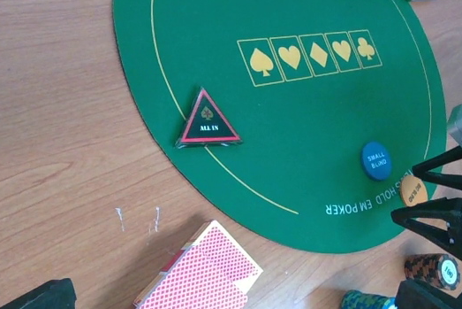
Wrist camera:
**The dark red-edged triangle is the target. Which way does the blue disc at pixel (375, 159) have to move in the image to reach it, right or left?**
left

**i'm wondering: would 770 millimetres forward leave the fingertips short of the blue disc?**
no

